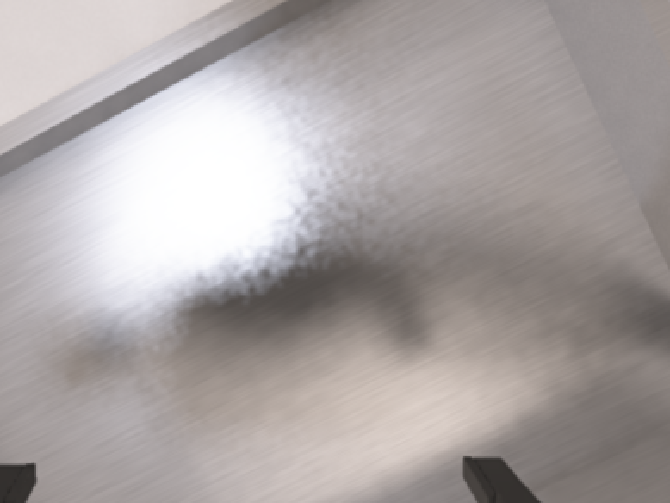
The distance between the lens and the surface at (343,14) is 0.171 metres.
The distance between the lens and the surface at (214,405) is 0.187 metres.
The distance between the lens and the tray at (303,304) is 0.184 metres.
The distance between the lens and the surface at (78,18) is 0.168 metres.
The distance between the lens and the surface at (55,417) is 0.184 metres.
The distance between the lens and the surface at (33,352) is 0.180 metres.
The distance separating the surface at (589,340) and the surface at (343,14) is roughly 0.105 metres.
